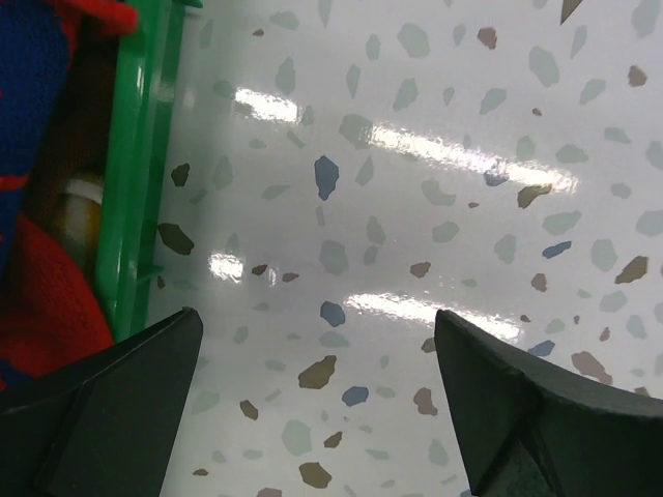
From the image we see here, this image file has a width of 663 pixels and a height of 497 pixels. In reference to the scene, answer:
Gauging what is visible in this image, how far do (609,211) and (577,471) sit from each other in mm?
193

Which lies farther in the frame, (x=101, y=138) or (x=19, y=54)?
(x=101, y=138)

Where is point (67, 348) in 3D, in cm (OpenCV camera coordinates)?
(-10.2, 3.7, 15.1)

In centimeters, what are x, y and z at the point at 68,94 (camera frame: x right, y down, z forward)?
(-9.2, -5.4, 13.6)

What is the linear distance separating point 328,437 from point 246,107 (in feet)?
0.618

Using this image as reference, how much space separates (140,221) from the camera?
154 millimetres

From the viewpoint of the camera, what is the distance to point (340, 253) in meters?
0.214

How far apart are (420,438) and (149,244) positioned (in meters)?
0.186

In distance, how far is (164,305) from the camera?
218 mm

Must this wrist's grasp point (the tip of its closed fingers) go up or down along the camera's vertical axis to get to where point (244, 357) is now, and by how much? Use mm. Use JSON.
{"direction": "down", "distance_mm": 35}

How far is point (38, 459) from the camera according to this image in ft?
0.220

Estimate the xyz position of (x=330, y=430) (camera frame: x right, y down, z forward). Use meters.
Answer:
(-0.004, 0.104, 0.235)

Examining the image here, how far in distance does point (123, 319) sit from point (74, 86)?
86 mm

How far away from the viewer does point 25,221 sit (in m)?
0.132

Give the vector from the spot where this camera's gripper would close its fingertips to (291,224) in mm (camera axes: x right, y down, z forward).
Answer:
(-16, -39, 63)

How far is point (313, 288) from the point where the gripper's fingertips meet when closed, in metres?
0.070

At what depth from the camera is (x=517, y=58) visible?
197mm

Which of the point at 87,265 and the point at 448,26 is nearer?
the point at 87,265

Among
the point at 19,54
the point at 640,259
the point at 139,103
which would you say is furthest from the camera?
the point at 640,259

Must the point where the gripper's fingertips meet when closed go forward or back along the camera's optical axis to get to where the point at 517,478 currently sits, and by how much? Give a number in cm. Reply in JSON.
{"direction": "back", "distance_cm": 6.5}

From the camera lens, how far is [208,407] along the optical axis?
0.230 m

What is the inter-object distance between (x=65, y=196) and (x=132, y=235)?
1.06 inches

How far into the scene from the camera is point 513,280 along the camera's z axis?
219 millimetres

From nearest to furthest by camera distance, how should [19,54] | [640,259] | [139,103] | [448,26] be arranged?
[19,54]
[139,103]
[448,26]
[640,259]

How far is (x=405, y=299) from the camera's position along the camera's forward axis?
0.723ft

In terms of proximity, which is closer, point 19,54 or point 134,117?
point 19,54

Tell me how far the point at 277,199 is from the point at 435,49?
107 millimetres
